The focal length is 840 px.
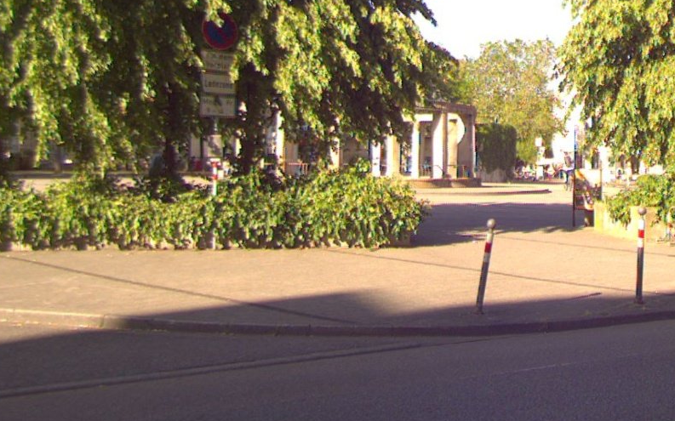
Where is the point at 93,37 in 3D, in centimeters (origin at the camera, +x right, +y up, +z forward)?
(-351, 248, 1340)

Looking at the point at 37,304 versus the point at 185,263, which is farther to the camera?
the point at 185,263

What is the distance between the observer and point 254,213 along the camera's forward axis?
46.6 ft

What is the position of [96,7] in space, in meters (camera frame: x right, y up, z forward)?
(-3.33, 2.81, 12.84)

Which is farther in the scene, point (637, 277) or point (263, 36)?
point (263, 36)

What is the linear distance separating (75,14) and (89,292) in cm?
458

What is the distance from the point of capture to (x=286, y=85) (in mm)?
13270

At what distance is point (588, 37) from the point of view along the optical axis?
15707 millimetres

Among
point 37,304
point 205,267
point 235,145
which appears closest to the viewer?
point 37,304

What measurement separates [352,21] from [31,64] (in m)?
4.69

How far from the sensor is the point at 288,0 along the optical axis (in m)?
14.0

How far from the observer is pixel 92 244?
14258 mm

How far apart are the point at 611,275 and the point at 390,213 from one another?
467cm

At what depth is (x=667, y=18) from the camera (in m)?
15.0

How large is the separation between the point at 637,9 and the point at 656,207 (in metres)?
3.74

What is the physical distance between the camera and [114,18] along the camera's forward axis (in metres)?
13.0

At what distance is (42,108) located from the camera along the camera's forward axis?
1367cm

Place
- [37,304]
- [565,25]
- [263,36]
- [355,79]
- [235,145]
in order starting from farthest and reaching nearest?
[565,25] > [235,145] > [355,79] > [263,36] > [37,304]

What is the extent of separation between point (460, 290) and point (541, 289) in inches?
38.8

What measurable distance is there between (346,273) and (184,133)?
506 cm

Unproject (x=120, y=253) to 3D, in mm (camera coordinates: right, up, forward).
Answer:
(-2998, -574, 13106)

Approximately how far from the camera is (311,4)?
1358 centimetres

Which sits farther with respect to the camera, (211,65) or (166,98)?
(166,98)
